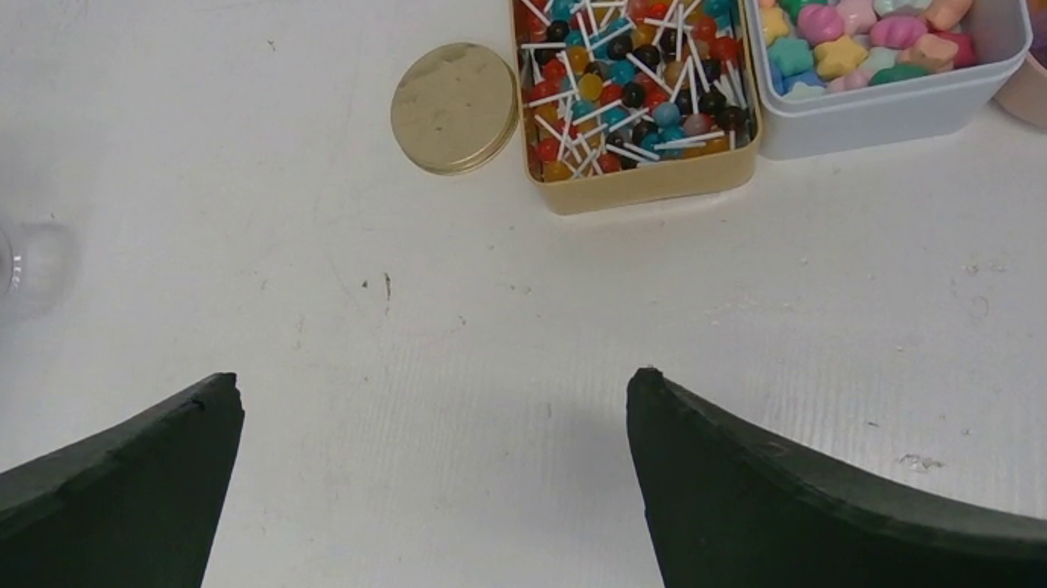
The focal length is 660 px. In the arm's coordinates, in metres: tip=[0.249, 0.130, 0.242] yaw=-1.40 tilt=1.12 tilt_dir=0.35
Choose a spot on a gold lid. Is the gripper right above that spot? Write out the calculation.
Gold lid: pixel (456, 91)
Going straight down, the gripper lands at: (587, 420)
Offset right in the picture ≈ -0.068 m
Offset up in the picture ≈ 0.201 m
Picture right, in the arm's axes = (cos(yaw), sin(yaw)) = (cos(-1.40), sin(-1.40)) = (0.170, -0.985)
Picture up, in the arm's axes = (-sin(yaw), cos(yaw)) = (0.985, 0.170)
Move = offset right · picture right + offset up · picture up = -0.068 · (0.170, -0.985) + 0.201 · (0.985, 0.170) = (0.186, 0.101) m
New position = tip + move = (0.249, 0.130) + (0.186, 0.101) = (0.435, 0.231) m
Length of the move = √(0.186² + 0.101²) = 0.212 m
Lined up (within 0.02 m)? 0.212 ≥ 0.02, so no
